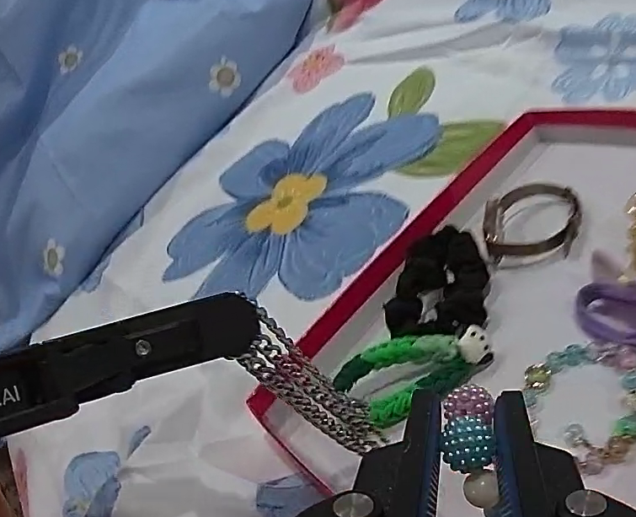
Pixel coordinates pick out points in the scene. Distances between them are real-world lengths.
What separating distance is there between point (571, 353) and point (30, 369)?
0.686 feet

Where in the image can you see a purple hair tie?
(620, 317)

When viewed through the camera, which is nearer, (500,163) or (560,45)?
(500,163)

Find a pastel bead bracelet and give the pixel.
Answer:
[595,410]

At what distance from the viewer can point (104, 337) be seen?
131mm

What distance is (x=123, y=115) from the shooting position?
62.9cm

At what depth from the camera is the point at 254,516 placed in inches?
9.01

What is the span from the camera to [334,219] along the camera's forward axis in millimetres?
402

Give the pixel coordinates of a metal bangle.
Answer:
(536, 224)

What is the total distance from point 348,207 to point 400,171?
0.161 feet

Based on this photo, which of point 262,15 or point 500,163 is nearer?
point 500,163

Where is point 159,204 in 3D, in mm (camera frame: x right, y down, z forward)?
(-200, -66, 624)

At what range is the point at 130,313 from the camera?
477 mm

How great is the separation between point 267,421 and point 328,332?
6.4cm

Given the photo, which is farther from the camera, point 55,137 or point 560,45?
point 55,137

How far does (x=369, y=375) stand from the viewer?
0.895ft

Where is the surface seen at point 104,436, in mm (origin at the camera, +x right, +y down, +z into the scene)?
(-171, 130, 360)

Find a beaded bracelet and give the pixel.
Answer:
[468,439]

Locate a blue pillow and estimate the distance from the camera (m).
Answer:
[98,98], 0.646 m

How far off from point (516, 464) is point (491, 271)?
0.213 metres

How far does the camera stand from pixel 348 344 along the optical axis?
0.303m

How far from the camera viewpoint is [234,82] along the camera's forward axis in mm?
661
